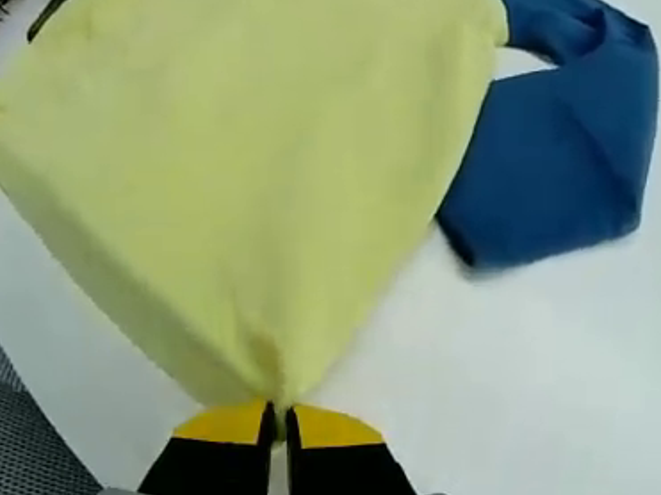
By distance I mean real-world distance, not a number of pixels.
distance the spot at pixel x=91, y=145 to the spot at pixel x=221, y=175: 91 mm
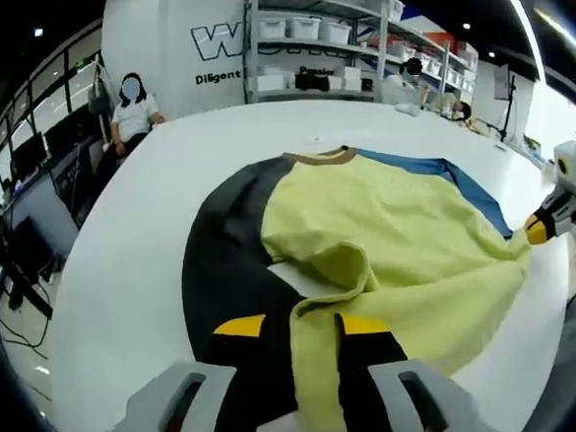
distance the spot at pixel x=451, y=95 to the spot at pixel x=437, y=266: 3027 mm
